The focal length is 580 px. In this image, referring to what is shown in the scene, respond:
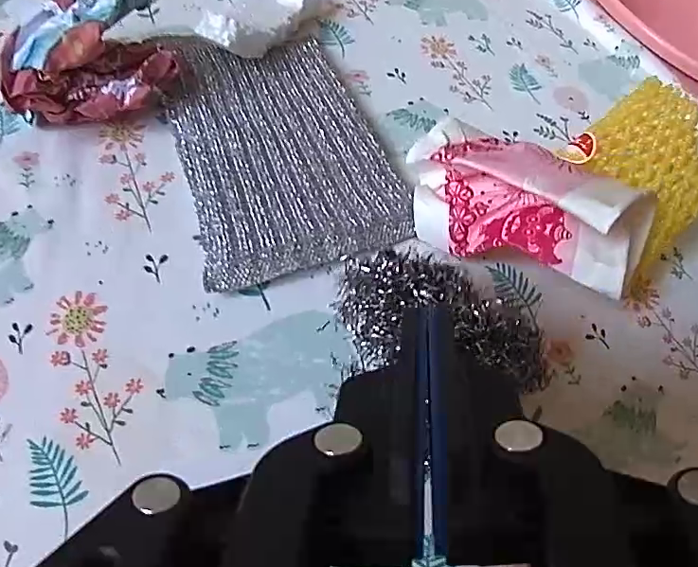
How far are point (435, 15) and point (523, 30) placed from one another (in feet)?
0.189

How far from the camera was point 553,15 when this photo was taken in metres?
0.338

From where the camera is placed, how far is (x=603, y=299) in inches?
8.73

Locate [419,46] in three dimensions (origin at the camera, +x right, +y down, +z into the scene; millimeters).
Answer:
(36, -126, 293)

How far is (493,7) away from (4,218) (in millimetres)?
301

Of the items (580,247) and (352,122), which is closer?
(580,247)

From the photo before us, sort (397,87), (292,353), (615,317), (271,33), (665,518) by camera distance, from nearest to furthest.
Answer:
(665,518) → (292,353) → (615,317) → (271,33) → (397,87)

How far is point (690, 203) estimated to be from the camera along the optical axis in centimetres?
19.5

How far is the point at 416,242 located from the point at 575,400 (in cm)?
8.3

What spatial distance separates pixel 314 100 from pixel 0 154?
0.140 meters

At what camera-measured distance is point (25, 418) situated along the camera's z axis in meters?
0.161

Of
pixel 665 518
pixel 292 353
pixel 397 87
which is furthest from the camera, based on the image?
pixel 397 87

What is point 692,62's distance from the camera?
325 mm

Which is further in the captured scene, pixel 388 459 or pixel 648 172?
pixel 648 172

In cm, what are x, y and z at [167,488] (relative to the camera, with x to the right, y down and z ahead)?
(-2.6, 2.9, 7.6)

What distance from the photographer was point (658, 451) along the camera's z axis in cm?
18.5

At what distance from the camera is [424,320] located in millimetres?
120

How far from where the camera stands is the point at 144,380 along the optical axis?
0.177m

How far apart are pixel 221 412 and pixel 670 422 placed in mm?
159

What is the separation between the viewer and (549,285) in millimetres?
222

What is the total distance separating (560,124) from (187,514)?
0.268 meters

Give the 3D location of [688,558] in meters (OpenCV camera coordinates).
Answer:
(0.039, 0.036, 0.058)
